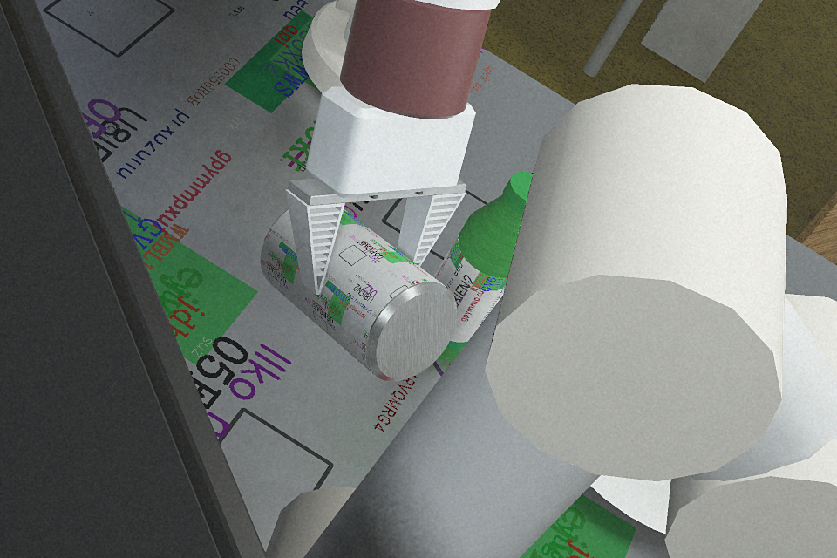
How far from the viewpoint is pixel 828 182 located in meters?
2.636

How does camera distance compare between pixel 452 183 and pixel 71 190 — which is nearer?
pixel 71 190

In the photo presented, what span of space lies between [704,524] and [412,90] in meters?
0.292

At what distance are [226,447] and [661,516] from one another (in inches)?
12.84

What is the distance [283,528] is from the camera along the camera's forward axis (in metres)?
0.725

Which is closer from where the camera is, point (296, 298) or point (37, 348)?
point (37, 348)

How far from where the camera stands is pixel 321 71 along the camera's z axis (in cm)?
118.4

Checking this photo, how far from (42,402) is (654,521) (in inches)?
24.99

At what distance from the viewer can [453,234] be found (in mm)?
1144

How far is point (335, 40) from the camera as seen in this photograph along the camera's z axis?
1195 millimetres

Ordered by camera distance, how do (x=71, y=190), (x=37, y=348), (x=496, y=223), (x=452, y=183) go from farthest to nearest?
(x=496, y=223) → (x=452, y=183) → (x=37, y=348) → (x=71, y=190)

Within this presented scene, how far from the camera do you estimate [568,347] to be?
1.527 ft

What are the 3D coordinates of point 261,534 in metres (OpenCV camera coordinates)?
(-0.102, 0.165, 0.889)

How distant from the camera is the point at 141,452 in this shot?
15.25 inches

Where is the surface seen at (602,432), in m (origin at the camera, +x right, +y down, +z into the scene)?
(0.066, 0.055, 0.490)

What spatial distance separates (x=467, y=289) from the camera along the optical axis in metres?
0.991

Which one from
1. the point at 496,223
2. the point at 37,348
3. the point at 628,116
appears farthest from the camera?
the point at 496,223

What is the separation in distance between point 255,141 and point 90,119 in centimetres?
13.4

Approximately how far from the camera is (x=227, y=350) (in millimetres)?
976

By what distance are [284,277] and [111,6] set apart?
44.3 centimetres

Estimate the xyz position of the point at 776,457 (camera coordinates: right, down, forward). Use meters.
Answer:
(0.142, 0.071, 0.545)

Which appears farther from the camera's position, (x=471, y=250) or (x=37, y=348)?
(x=471, y=250)

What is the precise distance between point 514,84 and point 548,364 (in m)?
0.870
